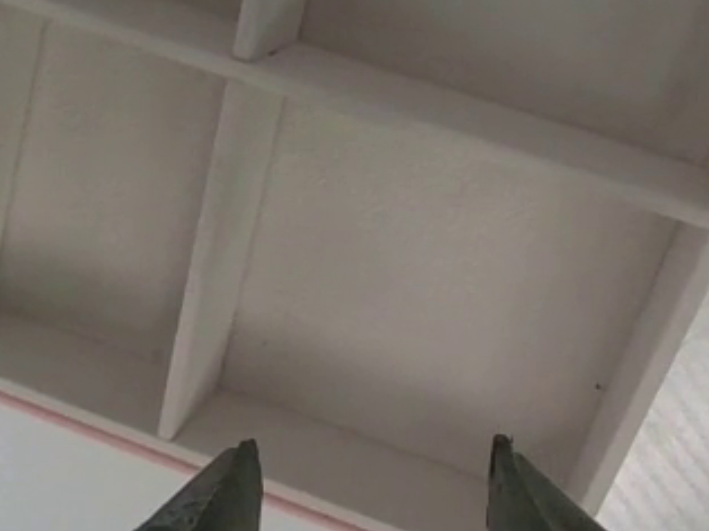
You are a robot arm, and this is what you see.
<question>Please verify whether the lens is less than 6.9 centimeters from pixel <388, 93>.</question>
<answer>No</answer>
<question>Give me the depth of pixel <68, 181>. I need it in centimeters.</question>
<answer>Approximately 21 centimeters</answer>
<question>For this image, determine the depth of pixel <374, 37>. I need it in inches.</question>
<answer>Approximately 7 inches</answer>
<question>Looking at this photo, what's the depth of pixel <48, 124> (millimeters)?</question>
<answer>Approximately 203 millimeters</answer>
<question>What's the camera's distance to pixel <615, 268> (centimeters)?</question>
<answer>Approximately 18 centimeters</answer>
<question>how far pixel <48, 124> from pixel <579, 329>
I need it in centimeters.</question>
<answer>Approximately 12 centimeters</answer>
